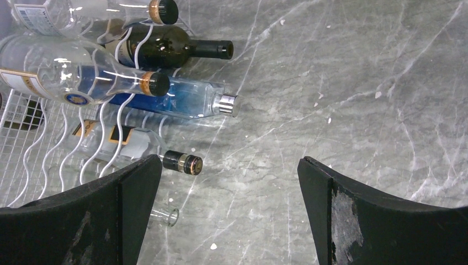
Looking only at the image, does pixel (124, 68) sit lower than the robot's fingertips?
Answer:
no
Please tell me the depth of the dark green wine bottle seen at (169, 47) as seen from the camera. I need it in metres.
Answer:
0.395 m
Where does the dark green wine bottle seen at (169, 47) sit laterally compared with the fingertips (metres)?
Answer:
0.109 m left
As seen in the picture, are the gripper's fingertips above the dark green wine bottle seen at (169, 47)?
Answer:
no
